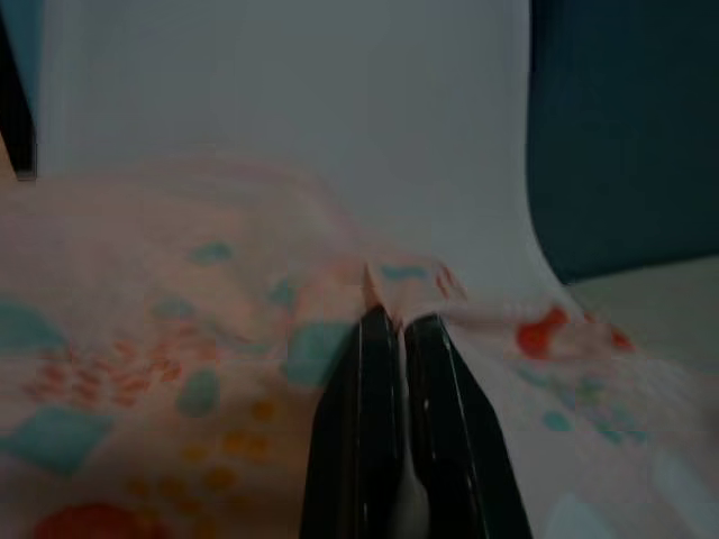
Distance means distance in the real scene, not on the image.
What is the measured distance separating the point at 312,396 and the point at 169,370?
3.7 cm

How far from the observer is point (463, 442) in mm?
72

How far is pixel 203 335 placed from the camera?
118 mm

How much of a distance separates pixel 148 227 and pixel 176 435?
67 millimetres

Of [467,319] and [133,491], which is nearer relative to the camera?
[133,491]

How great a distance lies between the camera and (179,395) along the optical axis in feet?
0.337

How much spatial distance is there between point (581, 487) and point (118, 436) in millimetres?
100

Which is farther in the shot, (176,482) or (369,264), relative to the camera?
(369,264)

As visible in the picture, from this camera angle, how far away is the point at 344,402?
0.076 m

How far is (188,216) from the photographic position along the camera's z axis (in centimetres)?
14.4

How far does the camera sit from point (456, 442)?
7.2cm

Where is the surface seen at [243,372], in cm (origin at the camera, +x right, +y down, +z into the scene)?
(-2.8, 2.4, 10.7)

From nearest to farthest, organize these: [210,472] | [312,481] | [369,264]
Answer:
[312,481] → [210,472] → [369,264]

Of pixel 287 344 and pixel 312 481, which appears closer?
pixel 312 481

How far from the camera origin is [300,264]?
0.135 meters

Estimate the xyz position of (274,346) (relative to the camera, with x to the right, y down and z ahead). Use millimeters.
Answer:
(-22, 19, 112)

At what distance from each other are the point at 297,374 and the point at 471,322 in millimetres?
51

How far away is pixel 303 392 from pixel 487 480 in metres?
0.046

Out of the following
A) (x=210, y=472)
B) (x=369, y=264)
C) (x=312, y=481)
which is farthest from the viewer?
(x=369, y=264)

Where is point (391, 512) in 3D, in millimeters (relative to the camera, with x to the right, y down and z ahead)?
(4, 35, 66)

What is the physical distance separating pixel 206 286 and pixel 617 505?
11.6cm

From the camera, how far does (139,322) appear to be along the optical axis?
11.8cm

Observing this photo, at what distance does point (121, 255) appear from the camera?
12.8 centimetres
